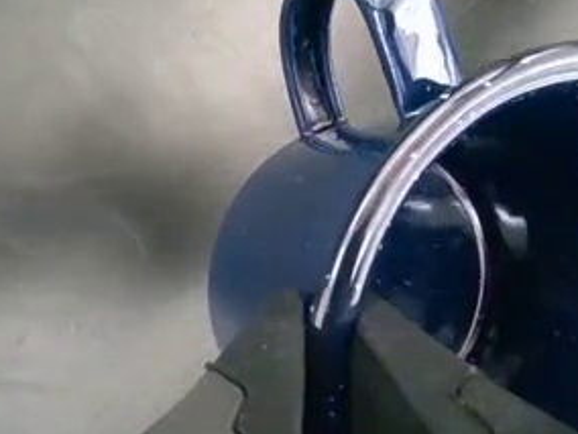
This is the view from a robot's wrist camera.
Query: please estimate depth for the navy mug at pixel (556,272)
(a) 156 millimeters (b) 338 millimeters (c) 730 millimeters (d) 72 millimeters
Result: a
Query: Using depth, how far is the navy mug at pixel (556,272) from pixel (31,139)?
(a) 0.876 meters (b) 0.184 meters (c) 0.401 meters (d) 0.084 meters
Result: b
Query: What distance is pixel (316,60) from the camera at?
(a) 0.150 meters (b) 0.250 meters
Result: a
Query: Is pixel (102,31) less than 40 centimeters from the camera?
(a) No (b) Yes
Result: b
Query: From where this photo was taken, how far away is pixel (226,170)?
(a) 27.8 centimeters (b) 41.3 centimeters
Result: a
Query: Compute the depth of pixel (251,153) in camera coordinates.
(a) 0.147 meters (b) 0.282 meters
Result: b
